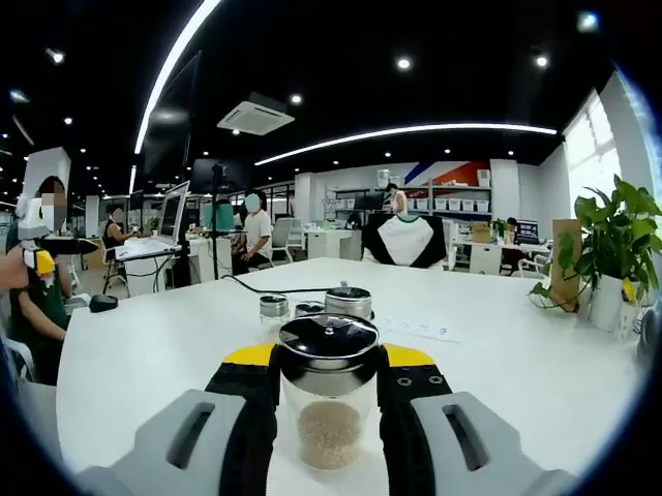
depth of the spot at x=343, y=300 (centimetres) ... 23.0
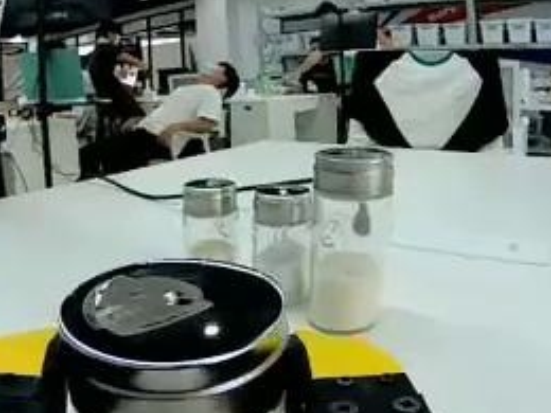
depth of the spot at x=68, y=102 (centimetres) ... 179.5
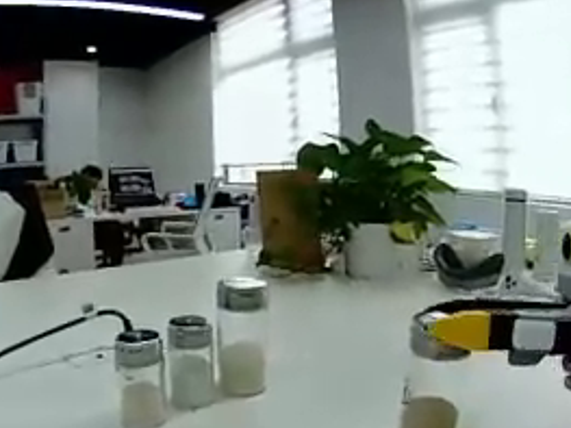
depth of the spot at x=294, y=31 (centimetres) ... 356.5
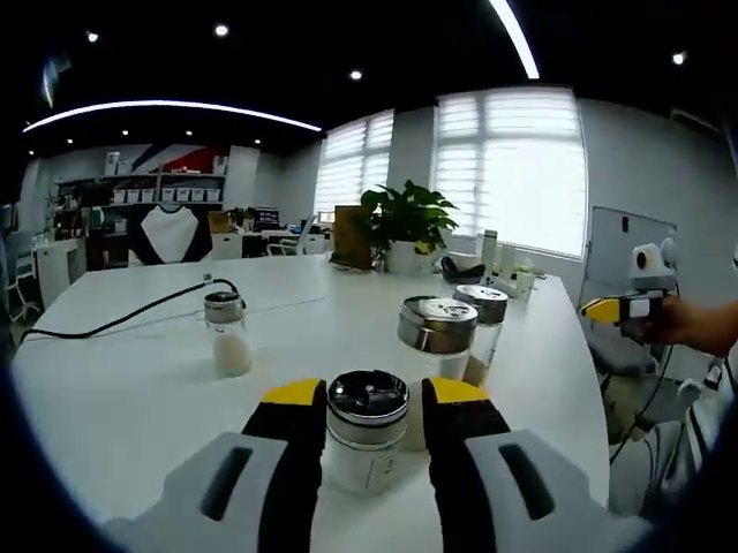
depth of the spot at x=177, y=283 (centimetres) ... 48.3
